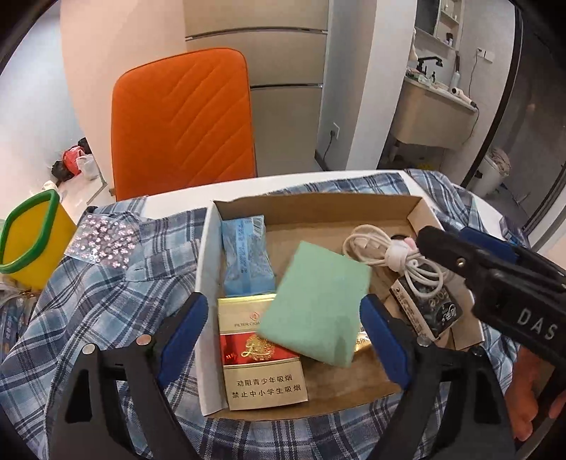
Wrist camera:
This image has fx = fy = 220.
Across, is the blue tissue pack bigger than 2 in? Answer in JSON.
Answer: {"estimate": false}
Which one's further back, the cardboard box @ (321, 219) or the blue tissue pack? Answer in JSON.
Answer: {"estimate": "cardboard box"}
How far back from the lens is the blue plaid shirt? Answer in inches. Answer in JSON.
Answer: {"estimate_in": 5.7}
